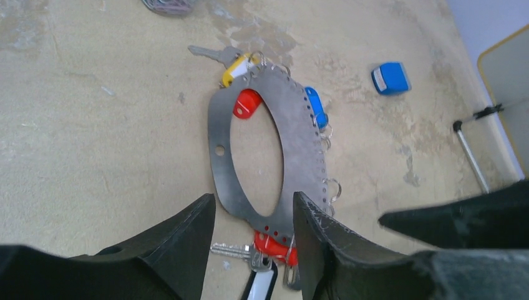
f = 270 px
Prompt: Were the blue tag seen at x=322, y=119 and the yellow tag seen at x=237, y=69 swapped, would the camera then see the blue tag seen at x=322, y=119 to the left or right of the yellow tag seen at x=237, y=69?
A) right
B) left
Response: B)

Prompt: To move the view from the red tag seen at x=248, y=99 over to the blue block seen at x=388, y=75, should the frame pan right or left?
A) left
B) right
Response: B)

Prompt: Starting your eye at the yellow tag seen at x=237, y=69 in the image and moving it to the blue tag seen at x=322, y=119, does your gaze move left or right?
A) right
B) left
Response: A)

Prompt: If you cut the photo vertically between the blue block seen at x=388, y=75 and the red tag seen at x=248, y=99, would the red tag seen at x=248, y=99 be on the right-hand piece?
A) no
B) yes
Response: A)

